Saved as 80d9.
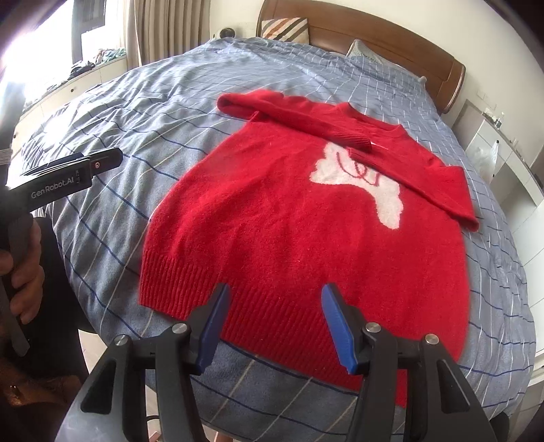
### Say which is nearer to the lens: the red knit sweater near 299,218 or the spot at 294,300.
the spot at 294,300

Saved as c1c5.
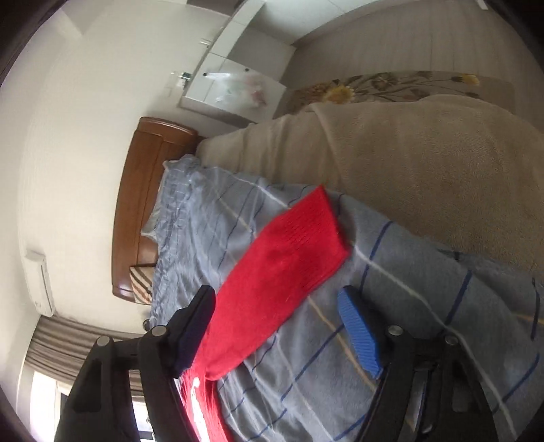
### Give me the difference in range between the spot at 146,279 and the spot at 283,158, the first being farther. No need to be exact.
1353 millimeters

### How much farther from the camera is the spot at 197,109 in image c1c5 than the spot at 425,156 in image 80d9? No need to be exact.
1106 millimeters

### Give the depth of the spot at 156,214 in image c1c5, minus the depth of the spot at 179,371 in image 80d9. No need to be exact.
1396 millimeters

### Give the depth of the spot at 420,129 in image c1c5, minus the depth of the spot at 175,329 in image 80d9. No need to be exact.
47 millimeters

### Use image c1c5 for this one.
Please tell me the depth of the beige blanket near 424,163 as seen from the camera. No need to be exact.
114 millimeters

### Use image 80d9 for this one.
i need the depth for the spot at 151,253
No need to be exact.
151 millimeters

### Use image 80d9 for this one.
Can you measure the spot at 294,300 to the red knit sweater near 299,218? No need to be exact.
68 millimeters

